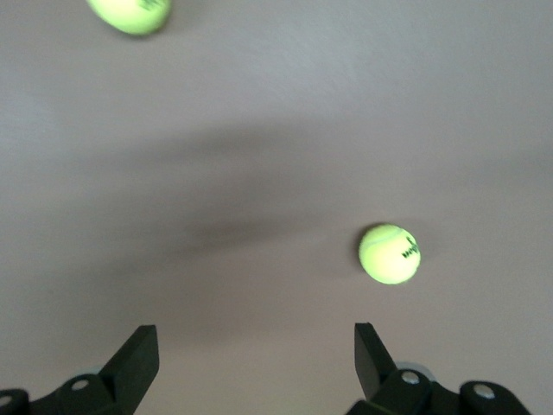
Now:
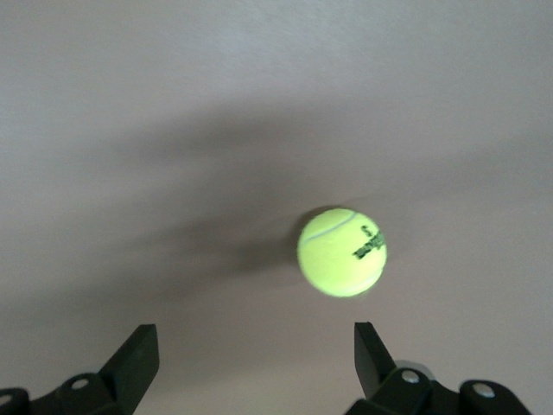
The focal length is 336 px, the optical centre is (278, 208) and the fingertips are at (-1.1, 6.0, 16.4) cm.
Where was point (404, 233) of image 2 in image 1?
[434, 237]
